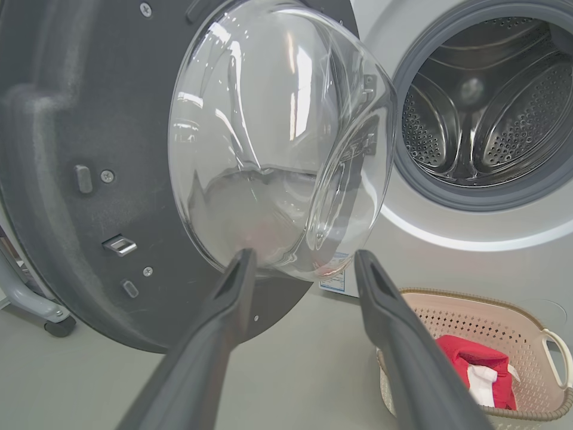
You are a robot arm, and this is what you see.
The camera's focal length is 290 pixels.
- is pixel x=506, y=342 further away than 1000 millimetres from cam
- No.
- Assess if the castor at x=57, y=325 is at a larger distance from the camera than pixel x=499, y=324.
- Yes.
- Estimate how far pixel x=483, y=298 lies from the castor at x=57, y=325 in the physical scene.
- Best guess: 862 millimetres.
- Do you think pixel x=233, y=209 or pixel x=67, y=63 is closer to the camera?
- It's pixel x=67, y=63.
